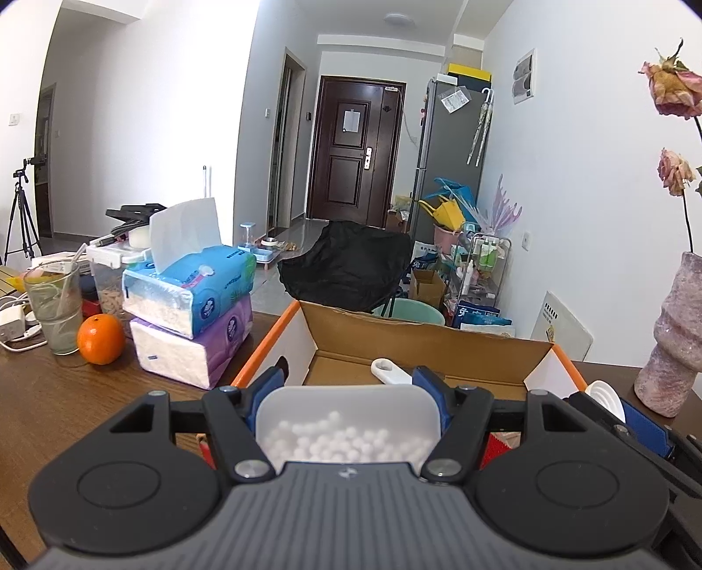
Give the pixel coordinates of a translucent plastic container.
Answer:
(347,421)

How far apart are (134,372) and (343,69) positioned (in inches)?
178.37

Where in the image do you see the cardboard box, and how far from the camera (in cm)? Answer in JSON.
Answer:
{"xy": [421, 342], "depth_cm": 36.4}

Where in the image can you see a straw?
(65,285)

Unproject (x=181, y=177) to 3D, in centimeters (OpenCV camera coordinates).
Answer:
(-139.5, -95.5, 235.3)

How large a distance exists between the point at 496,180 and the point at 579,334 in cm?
152.7

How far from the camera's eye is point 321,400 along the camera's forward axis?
0.325ft

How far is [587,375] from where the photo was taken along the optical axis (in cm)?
39.9

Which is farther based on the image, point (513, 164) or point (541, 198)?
point (513, 164)

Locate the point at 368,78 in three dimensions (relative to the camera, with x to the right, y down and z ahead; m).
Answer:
(0.248, -2.824, 3.653)

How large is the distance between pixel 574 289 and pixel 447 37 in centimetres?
343.4

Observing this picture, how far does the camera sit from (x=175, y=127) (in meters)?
2.189

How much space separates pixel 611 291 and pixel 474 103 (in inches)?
85.13

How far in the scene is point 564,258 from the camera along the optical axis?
111.6 cm

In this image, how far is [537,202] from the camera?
1.426 metres

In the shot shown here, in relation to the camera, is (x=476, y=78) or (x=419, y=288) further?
(x=476, y=78)

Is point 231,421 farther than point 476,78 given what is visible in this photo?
No

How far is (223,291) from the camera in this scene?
317mm

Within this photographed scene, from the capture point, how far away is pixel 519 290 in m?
1.532

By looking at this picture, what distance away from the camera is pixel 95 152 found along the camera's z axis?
92.22 inches
